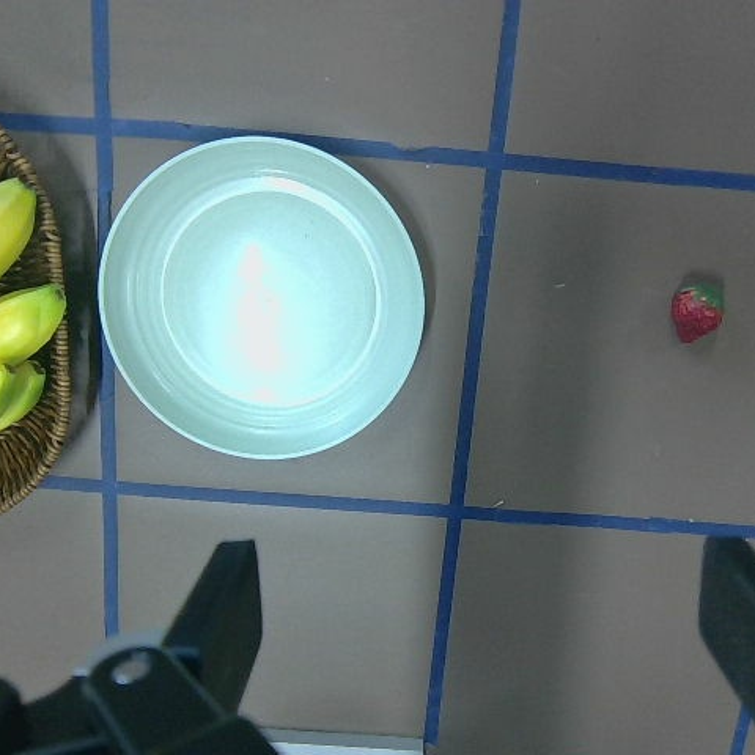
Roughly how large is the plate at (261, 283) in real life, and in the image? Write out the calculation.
Actual size ≈ 19.6 cm
Opposite edges: (99, 298), (423, 298)
Apparent size = 423 - 99 = 324 px
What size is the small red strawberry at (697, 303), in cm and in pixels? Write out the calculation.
Actual size ≈ 3.4 cm
Opposite edges: (697, 285), (697, 338)
Apparent size = 338 - 285 = 53 px
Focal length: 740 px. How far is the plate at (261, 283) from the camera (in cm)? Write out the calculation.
Depth = focal length · actual size / apparent size = 740 · 19.6 / 324 = 44.8 cm
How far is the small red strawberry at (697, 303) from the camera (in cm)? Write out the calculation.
Depth = focal length · actual size / apparent size = 740 · 3.4 / 53 = 47.5 cm
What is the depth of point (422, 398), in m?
0.492
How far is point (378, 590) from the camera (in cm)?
52.9
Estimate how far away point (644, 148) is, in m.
0.453
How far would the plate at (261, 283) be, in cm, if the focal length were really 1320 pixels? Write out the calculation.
Depth = focal length · actual size / apparent size = 1320 · 19.6 / 324 = 79.9 cm
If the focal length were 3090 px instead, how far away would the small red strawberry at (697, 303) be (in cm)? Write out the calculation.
Depth = focal length · actual size / apparent size = 3090 · 3.4 / 53 = 198.2 cm
